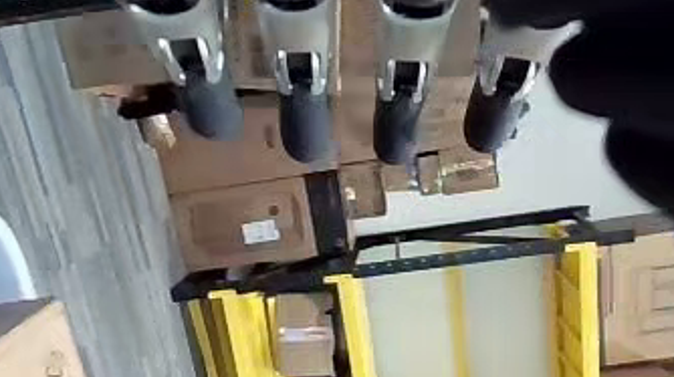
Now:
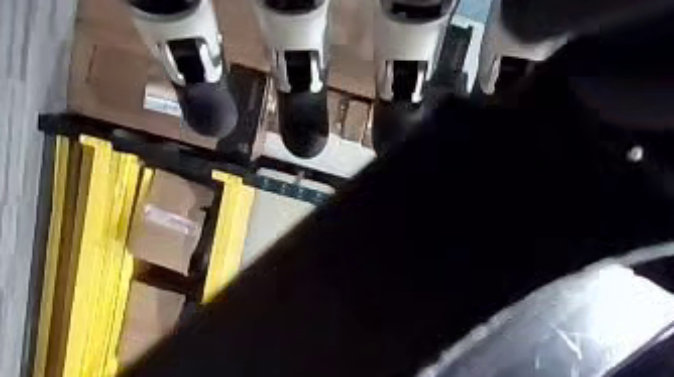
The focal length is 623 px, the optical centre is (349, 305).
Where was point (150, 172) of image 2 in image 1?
[272, 300]
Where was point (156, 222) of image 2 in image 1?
[293, 340]
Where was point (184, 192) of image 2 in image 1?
[306, 305]
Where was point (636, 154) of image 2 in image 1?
moved
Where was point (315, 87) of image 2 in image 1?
on the gripper
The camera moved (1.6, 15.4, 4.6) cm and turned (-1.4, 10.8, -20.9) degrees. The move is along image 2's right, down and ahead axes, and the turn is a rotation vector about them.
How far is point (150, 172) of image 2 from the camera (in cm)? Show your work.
Match in image 1: (272, 300)
Lens distortion: small
With the camera's turn undone = (272, 300) rotated by (1.4, -10.8, 20.9) degrees = (161, 234)
Shift in y = 234 - 172 = 62 px
Pixels from centre = 234 - 305 = -71 px
Depth = (focal length * move down - pixels from centre * move ahead) / shift = (623 * 15.4 - (-71) * 4.6) / 62 = (9594.2 - (-326.6)) / 62 = 9920.8 / 62 = 160.0 cm
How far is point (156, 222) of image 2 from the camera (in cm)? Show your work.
Match in image 1: (293, 340)
Lens distortion: small
With the camera's turn undone = (293, 340) rotated by (1.4, -10.8, 20.9) degrees = (167, 281)
Shift in y = 281 - 222 = 59 px
Pixels from centre = 281 - 305 = -24 px
Depth = (focal length * move down - pixels from centre * move ahead) / shift = (623 * 15.4 - (-24) * 4.6) / 59 = (9594.2 - (-110.4)) / 59 = 9704.6 / 59 = 164.5 cm
